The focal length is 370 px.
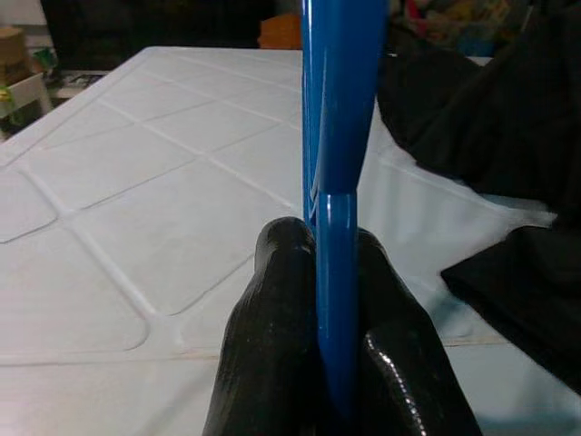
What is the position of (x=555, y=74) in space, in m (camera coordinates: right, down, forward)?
(0.161, -0.087, 0.221)

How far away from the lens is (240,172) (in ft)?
0.935

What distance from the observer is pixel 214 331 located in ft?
0.517

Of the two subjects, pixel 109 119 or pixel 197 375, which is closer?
pixel 197 375

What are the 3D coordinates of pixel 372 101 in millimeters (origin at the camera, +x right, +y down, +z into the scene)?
(12, -18, 56)

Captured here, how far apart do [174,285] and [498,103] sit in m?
0.235

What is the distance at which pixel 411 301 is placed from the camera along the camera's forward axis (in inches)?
2.58

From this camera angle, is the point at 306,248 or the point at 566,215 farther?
the point at 566,215

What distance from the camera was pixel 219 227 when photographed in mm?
222

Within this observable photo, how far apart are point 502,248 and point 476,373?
79mm

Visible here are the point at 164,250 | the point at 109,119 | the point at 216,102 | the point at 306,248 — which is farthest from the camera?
the point at 216,102

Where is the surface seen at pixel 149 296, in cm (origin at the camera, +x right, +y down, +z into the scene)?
(-6.7, 3.7, 17.1)

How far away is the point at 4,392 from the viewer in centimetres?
12.7

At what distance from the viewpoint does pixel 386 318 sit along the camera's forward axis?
0.060 meters

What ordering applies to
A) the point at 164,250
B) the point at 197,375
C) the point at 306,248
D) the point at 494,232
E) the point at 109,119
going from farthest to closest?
the point at 109,119 > the point at 494,232 > the point at 164,250 > the point at 197,375 > the point at 306,248

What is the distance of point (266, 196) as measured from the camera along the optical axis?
0.838 ft

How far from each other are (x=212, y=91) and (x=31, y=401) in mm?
417

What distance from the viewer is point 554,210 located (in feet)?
0.840

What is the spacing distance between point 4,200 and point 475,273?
28.4 cm

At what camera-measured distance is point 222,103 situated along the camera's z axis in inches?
17.14

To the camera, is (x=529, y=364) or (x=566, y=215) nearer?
(x=529, y=364)

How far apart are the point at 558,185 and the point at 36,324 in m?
0.305

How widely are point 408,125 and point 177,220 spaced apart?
0.726ft
